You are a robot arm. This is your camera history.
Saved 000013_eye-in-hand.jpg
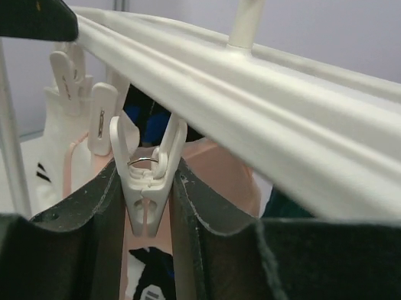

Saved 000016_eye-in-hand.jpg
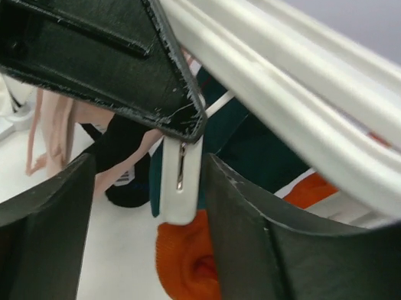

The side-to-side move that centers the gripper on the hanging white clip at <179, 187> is 0.013 m right.
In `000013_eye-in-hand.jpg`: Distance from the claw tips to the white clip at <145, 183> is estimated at 0.033 m.
